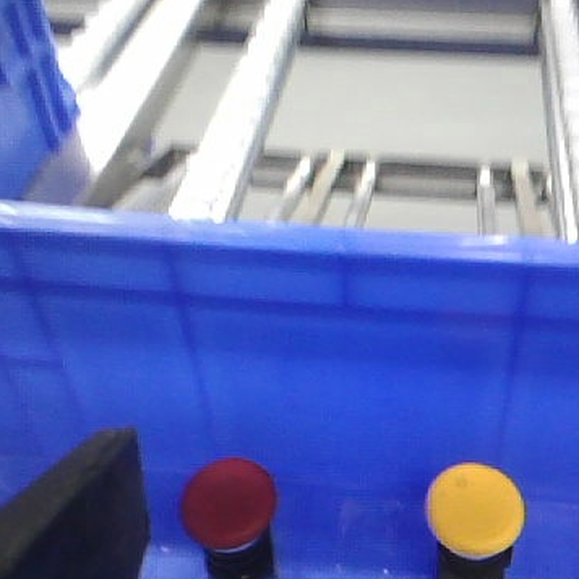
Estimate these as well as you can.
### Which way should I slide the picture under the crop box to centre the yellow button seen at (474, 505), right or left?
Left

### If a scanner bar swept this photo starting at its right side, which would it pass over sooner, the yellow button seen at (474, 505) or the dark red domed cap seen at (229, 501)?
The yellow button

